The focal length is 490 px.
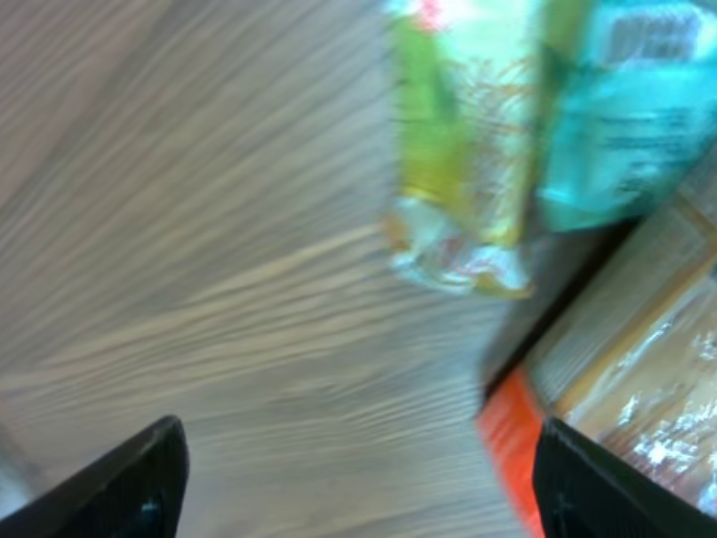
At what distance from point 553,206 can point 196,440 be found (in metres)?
0.257

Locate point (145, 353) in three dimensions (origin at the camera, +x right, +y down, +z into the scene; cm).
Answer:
(-12.7, 5.0, 28.9)

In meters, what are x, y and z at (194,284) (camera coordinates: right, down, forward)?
(-0.086, 0.008, 0.255)

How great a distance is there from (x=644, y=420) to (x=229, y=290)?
189mm

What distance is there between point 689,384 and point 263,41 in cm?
19.2

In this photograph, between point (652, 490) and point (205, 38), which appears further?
point (205, 38)

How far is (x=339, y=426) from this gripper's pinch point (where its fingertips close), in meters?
0.182

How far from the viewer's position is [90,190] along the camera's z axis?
248 mm

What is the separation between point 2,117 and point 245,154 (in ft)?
0.452

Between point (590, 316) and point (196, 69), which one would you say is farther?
point (196, 69)

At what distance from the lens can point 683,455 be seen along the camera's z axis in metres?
0.150

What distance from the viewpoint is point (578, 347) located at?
161mm

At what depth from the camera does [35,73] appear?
22.8 cm

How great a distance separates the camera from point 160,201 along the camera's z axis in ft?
0.782

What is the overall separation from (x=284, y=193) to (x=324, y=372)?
3.83 inches

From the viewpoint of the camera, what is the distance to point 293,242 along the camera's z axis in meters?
0.227

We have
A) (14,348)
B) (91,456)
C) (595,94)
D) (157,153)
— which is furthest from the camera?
(91,456)

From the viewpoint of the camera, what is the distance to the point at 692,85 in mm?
141

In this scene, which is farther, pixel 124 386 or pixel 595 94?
pixel 124 386

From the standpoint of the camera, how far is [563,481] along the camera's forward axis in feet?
0.267

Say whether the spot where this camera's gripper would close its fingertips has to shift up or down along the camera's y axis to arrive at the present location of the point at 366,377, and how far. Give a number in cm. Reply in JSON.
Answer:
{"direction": "down", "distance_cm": 2.1}

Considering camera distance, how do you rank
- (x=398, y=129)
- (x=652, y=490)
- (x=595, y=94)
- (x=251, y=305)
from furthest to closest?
(x=251, y=305), (x=398, y=129), (x=595, y=94), (x=652, y=490)

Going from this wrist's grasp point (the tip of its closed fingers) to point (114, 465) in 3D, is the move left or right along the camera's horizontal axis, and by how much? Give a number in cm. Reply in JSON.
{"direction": "left", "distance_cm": 3.6}

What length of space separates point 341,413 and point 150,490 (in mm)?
191

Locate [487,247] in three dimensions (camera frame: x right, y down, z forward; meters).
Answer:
(0.040, -0.007, 0.150)

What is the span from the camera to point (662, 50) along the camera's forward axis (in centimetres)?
13.7

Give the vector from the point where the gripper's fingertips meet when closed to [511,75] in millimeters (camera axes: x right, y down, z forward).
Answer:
(42, -87, 36)
